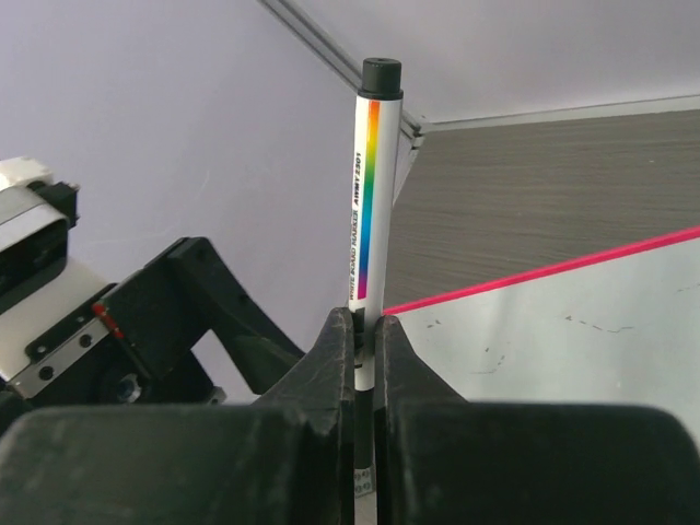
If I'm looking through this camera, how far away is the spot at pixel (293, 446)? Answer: Close to 3.7 centimetres.
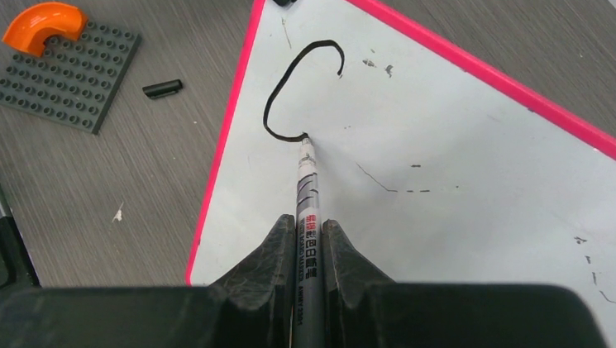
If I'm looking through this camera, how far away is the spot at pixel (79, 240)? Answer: Close to 37.5 centimetres.
